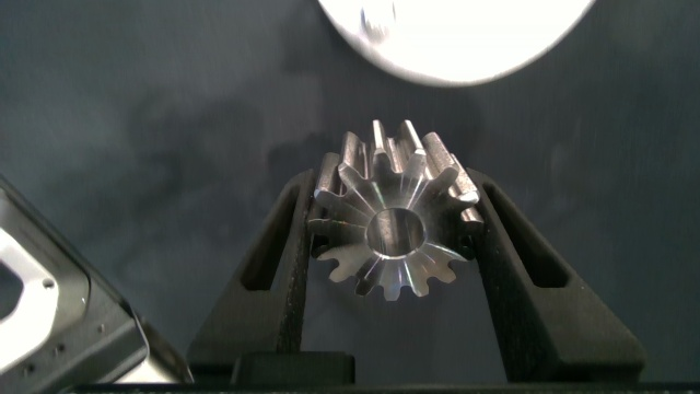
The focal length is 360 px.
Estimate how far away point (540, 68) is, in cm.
17.3
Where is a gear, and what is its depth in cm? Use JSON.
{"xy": [397, 193], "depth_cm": 9.7}
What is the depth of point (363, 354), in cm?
25.1
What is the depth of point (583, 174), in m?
0.193
